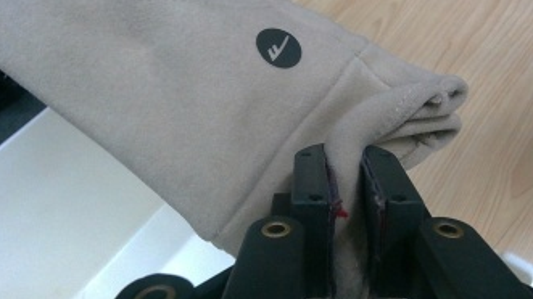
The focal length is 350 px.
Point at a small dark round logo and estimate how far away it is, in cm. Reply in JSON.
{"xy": [279, 47], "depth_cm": 13.4}
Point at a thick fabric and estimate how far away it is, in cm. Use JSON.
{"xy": [128, 45], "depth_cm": 11.9}
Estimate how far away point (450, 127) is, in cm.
12.4
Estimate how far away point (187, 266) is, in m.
0.305
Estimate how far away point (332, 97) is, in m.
0.123
